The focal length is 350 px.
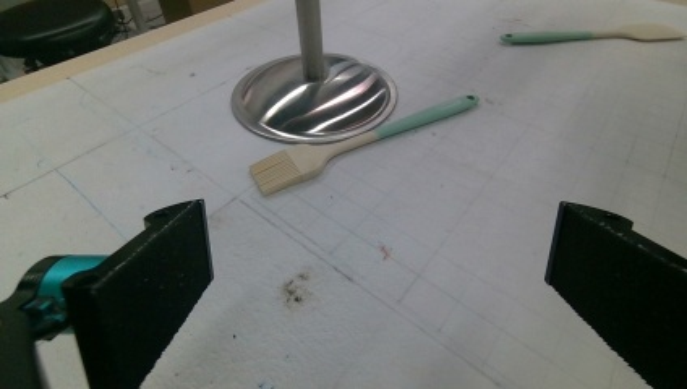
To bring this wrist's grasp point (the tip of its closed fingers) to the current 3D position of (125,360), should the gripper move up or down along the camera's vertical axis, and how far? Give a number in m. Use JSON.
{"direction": "down", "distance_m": 0.022}

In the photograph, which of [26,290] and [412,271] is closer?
[26,290]

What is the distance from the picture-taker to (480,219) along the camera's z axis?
8.71 inches

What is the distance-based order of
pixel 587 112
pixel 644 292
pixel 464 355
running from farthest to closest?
pixel 587 112, pixel 464 355, pixel 644 292

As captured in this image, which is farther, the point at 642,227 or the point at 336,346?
the point at 642,227

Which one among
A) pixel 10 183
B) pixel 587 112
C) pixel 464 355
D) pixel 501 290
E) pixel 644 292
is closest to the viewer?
pixel 644 292

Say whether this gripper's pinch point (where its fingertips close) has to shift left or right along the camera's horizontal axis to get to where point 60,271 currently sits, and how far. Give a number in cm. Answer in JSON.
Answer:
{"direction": "left", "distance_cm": 7.1}

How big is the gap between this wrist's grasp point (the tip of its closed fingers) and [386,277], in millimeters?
90

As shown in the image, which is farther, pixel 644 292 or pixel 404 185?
pixel 404 185

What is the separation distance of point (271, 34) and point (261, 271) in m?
0.313

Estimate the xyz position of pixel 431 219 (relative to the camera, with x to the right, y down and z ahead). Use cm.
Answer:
(5.5, 1.6, 22.1)

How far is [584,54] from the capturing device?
1.219 feet

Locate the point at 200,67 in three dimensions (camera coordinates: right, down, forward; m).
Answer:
(-0.146, -0.129, 0.356)

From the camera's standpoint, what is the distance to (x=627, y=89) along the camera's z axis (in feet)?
1.062

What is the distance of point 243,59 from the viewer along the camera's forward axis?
36.8 centimetres

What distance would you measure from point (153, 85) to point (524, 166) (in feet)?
1.095

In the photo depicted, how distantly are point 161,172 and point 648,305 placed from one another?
0.875 feet

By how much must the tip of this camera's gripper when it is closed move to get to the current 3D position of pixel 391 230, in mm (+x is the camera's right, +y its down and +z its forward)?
(19, 15, 102)

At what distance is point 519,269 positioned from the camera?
19.7cm

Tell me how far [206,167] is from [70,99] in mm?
175

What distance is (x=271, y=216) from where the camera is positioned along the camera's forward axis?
22.4 centimetres

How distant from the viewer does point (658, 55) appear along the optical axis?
36.9 centimetres

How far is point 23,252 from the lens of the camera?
8.08 inches

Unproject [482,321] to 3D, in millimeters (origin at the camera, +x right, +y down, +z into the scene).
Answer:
(70, 64, 177)

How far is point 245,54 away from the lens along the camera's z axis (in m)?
0.376

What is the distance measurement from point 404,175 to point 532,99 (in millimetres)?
159

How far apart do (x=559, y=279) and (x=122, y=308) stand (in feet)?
0.321
